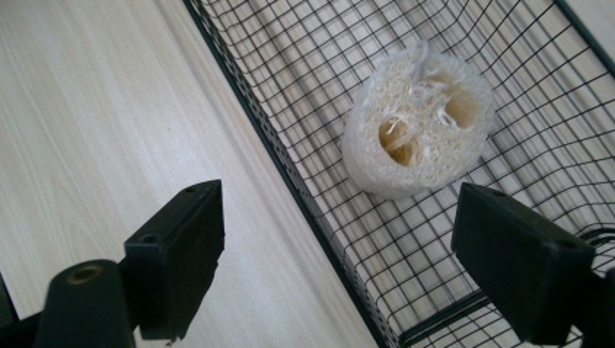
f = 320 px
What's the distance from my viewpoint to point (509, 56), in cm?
About 21.1 cm.
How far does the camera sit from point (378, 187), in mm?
Roughly 153 mm.
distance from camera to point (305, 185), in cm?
Its depth is about 22.1 cm.
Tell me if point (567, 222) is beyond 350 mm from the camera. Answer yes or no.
No
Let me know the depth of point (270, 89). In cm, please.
Looks like 23.2 cm.
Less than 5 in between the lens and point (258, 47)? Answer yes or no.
No
